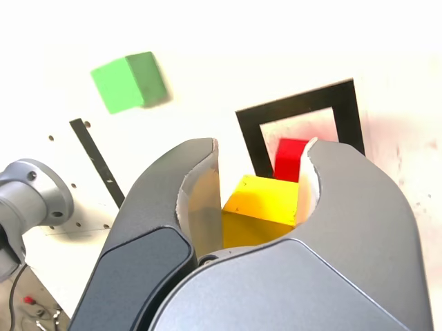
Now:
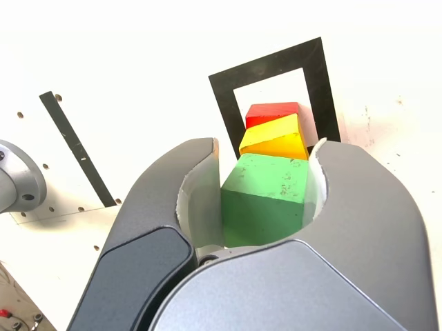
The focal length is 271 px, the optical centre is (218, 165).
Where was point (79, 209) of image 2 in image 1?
[104, 226]
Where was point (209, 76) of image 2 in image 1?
[236, 112]
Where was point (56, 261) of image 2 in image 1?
[81, 271]
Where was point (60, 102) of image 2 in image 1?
[89, 128]
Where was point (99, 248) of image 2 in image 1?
hidden
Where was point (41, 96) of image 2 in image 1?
[71, 123]
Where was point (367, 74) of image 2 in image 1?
[400, 116]
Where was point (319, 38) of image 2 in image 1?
[351, 80]
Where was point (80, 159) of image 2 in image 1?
[106, 181]
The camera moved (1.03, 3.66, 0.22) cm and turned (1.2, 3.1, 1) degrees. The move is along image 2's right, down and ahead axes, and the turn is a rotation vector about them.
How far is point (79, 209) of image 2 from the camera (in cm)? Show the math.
Same point in image 1: (104, 226)
Lens distortion: small
With the camera's turn undone = (104, 226) rotated by (-1.2, -3.1, -1) degrees = (87, 236)
Disparity in y = 236 - 209 = 27 px
Pixels from centre = 236 - 165 = 71 px
Depth = (focal length × move down - pixels from centre × move ahead) / disparity = (271 × 3.66 - 71 × 0.22) / 27 = (991.86 - 15.62) / 27 = 976.24 / 27 = 36.2 cm
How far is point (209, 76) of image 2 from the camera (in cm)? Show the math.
Same point in image 1: (236, 112)
Lens distortion: small
With the camera's turn undone = (236, 112) rotated by (-1.2, -3.1, -1) degrees = (220, 118)
Disparity in y = 118 - 76 = 42 px
Pixels from centre = 118 - 165 = -47 px
Depth = (focal length × move down - pixels from centre × move ahead) / disparity = (271 × 3.66 - (-47) × 0.22) / 42 = (991.86 - (-10.34)) / 42 = 1002.2 / 42 = 23.9 cm
